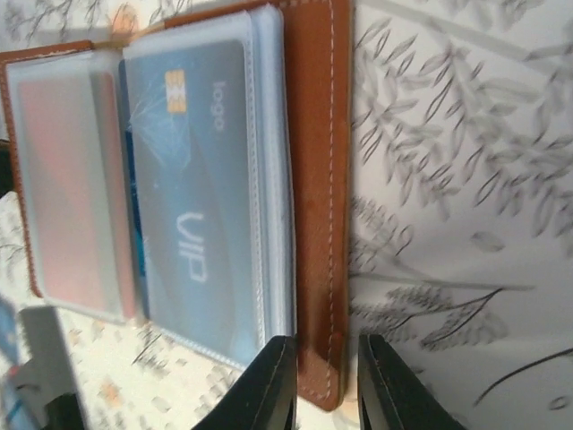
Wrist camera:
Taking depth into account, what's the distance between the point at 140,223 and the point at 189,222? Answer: 29 mm.
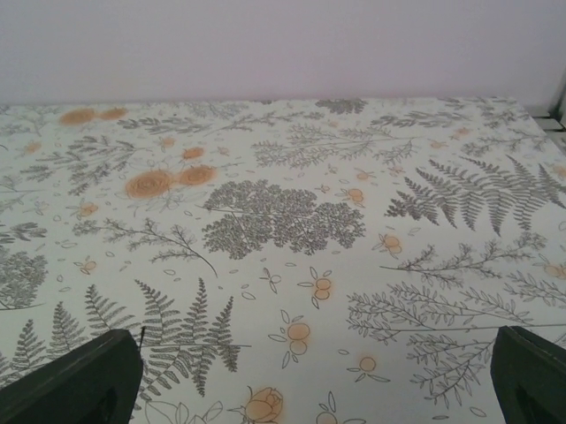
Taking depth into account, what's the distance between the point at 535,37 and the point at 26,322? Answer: 513 mm.
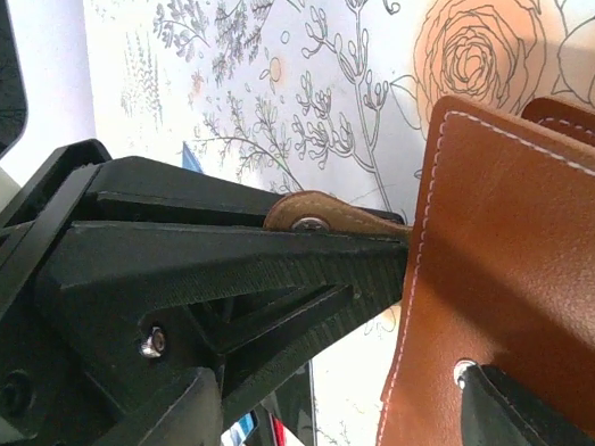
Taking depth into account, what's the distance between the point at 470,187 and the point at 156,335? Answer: 75 mm.
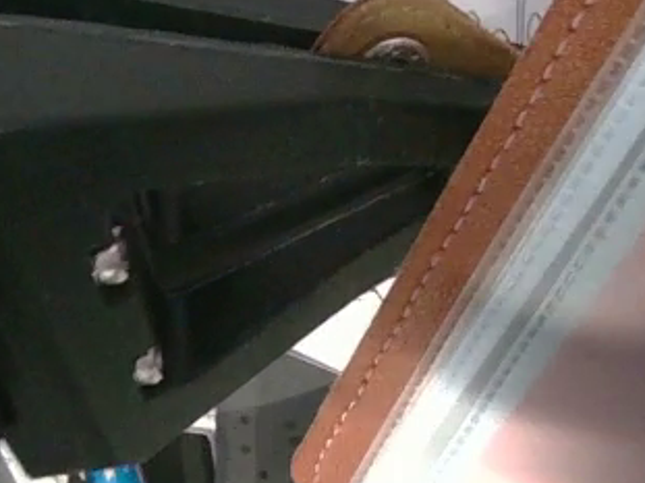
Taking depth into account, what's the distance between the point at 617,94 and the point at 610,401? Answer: 32 mm.
